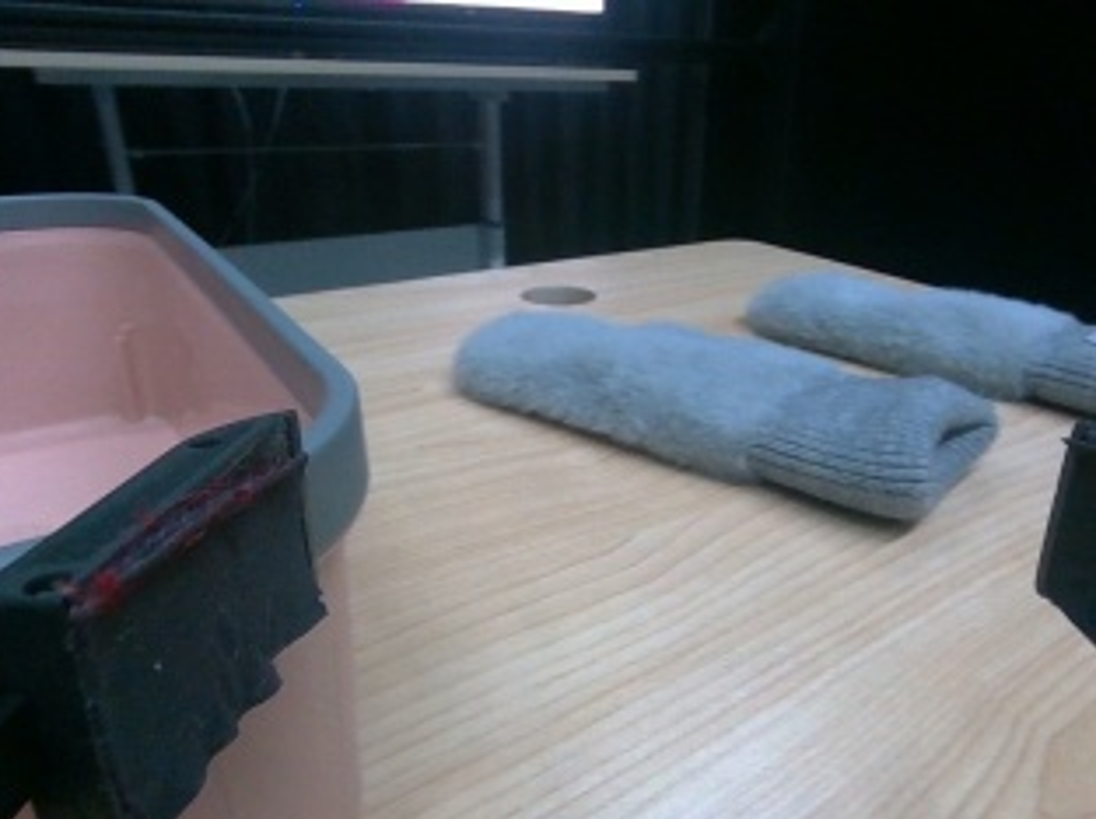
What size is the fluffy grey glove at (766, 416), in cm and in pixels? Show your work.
True size ≈ 21.3 cm
Edge pixels: (461, 351), (971, 461)
Size in the image = √((971 - 461)² + (461 - 351)²) = 522 px
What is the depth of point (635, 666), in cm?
19.0
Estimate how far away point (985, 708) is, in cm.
18.1
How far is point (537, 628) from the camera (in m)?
0.203
